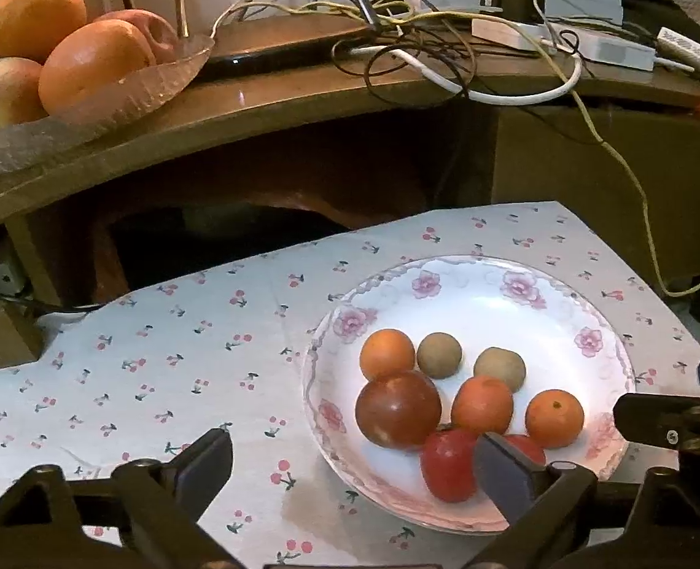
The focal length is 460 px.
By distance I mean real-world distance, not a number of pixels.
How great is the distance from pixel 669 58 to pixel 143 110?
0.680 metres

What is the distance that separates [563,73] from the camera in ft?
1.128

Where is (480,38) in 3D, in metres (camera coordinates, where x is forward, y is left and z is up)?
(0.531, -0.171, 0.332)

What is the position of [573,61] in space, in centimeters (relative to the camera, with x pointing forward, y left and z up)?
(38.7, -22.4, 23.3)

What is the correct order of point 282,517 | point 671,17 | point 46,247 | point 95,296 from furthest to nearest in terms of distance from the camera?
point 671,17 > point 95,296 > point 46,247 > point 282,517

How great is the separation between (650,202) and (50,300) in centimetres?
60.7

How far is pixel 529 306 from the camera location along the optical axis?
27.8 centimetres

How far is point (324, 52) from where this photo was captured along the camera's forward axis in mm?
384

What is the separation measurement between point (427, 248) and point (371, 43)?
0.221 meters

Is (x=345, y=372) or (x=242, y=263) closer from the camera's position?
(x=345, y=372)

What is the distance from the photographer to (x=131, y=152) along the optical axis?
27.3 centimetres

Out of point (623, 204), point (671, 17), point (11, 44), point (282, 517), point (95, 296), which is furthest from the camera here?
point (671, 17)

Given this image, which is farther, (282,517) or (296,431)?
(296,431)

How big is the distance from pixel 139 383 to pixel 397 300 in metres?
0.182

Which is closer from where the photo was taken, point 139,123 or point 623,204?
point 139,123

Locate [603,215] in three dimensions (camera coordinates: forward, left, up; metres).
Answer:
(0.427, -0.267, 0.079)

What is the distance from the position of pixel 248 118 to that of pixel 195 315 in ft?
0.484

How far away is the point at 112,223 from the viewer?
0.371 metres

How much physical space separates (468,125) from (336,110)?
15.3cm

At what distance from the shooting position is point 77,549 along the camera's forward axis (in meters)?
0.055

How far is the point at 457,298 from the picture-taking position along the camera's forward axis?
29.3 centimetres

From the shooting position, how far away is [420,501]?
0.631 feet

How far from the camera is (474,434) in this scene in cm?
20.0
